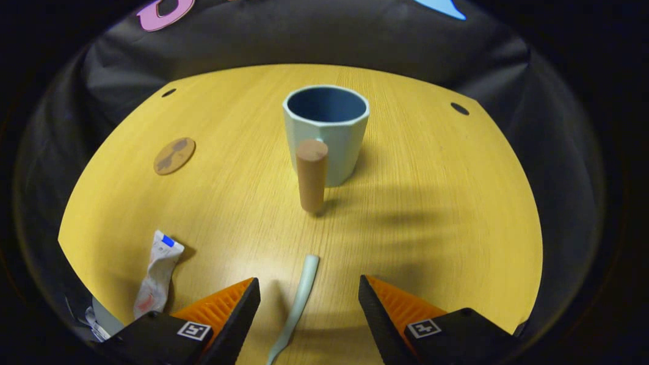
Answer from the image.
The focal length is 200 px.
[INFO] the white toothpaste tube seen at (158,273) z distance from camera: 12.7 centimetres
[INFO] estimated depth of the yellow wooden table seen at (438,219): 20.2 centimetres
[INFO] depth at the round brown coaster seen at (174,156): 24.1 centimetres
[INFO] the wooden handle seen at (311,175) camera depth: 13.4 centimetres
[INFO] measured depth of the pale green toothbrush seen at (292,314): 13.4 centimetres
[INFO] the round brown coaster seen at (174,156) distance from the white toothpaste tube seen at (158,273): 20.4 centimetres
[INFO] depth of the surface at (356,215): 20.2 centimetres
